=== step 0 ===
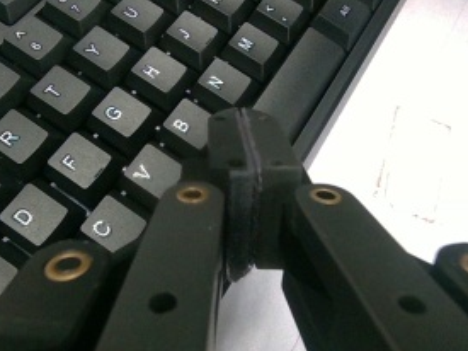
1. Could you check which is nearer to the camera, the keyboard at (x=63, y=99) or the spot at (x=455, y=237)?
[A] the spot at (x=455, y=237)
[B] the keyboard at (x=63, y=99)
B
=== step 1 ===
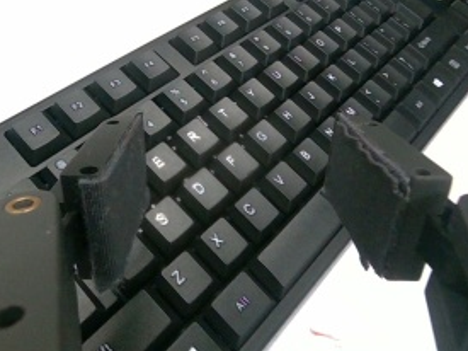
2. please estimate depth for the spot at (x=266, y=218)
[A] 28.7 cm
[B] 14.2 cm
B
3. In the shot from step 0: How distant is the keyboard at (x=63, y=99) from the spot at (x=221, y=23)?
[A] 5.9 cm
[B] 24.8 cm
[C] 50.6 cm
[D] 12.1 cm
A
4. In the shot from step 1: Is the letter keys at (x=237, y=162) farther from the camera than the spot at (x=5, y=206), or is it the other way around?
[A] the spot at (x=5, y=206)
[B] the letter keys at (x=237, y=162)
B
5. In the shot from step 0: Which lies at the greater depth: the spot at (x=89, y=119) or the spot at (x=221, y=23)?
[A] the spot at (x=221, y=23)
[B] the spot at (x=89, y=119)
A
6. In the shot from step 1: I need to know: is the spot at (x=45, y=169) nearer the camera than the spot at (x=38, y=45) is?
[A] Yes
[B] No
A
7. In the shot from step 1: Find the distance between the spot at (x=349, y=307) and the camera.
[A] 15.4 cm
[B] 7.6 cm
A
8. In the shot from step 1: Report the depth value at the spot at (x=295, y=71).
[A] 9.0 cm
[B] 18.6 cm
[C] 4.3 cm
B
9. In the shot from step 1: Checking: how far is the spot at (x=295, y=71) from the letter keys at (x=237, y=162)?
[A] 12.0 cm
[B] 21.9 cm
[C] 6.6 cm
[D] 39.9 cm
C
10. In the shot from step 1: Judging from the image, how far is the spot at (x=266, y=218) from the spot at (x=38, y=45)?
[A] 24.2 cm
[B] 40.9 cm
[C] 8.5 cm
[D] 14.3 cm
D
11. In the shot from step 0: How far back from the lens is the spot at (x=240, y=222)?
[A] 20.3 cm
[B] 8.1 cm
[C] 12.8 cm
B
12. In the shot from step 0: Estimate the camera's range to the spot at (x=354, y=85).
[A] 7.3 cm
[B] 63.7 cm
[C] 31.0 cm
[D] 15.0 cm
D
